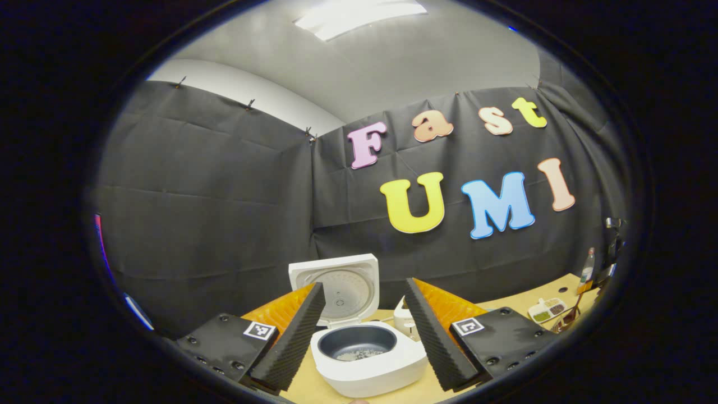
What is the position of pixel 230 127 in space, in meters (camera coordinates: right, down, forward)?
(-0.793, -0.529, 0.795)

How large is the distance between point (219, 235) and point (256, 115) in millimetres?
963

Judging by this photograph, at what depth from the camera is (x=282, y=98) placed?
6.295ft

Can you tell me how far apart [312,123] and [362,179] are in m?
1.844

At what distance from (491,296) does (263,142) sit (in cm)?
170.0

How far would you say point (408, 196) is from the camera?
0.948 metres

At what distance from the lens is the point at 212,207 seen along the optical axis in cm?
65.5

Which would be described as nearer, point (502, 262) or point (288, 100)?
point (502, 262)

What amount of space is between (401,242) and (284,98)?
251.4cm

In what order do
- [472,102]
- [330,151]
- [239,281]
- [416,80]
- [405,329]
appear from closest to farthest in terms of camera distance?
1. [405,329]
2. [239,281]
3. [472,102]
4. [330,151]
5. [416,80]

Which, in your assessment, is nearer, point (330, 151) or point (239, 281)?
point (239, 281)

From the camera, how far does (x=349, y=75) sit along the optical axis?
6.195 feet

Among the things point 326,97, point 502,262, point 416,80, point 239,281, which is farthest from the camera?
point 326,97

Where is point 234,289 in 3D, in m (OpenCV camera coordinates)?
(-0.625, 0.493, 0.631)

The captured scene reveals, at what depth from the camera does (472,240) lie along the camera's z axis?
71.8 centimetres

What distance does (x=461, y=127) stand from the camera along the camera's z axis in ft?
2.740

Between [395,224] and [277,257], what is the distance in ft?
2.342

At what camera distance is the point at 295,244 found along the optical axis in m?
1.069

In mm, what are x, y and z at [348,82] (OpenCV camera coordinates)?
(-171, -1973, 2045)

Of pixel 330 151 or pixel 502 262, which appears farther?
pixel 330 151

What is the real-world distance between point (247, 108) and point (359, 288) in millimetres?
1377

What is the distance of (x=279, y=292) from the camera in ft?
2.775

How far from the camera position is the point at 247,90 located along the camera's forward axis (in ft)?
4.663
